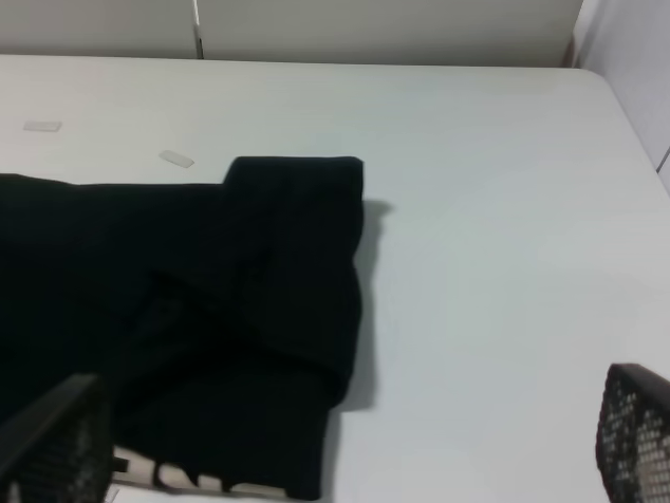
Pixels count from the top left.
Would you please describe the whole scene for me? A dark, folded item lies on the left side of a plain white tabletop, with two small pale strips on the surface behind it. Grey panels stand along the far edge of the table, and dark, blurry, textured shapes show at the lower left and right edges of the view. The right side of the tabletop is mostly bare.
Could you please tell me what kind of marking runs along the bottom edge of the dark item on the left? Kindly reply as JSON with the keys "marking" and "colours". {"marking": "broken band of light patches", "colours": ["cream", "black"]}
In this photo, does the surface at (157, 91) lie less than 400mm from the point the shot was taken from? Format: JSON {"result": false}
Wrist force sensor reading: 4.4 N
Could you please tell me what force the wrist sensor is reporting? The wrist force sensor is reporting 4.4 N.
Distance of the shirt at (208, 304) from camera < 200mm? Format: JSON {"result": false}
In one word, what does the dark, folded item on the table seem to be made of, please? Fabric
